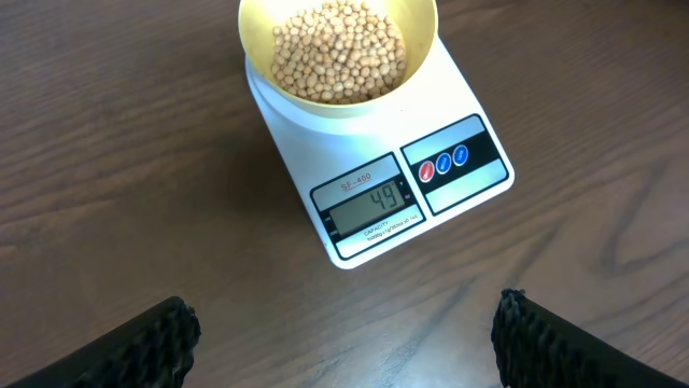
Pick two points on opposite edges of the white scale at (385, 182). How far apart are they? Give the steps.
True size ≈ 15.0 cm
Edge pixels: (289, 169), (465, 81)
Apparent size = √((465 - 289)² + (169 - 81)²) = 197 px
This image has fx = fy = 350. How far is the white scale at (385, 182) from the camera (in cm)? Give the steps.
Distance from the camera = focal length × true size / apparent size = 350 × 15.0 / 197 = 26.6 cm
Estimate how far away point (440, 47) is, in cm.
27.5
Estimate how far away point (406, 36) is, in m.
0.240
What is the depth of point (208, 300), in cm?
24.7
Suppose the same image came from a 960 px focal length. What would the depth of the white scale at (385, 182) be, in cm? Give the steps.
Distance from the camera = focal length × true size / apparent size = 960 × 15.0 / 197 = 73.1 cm
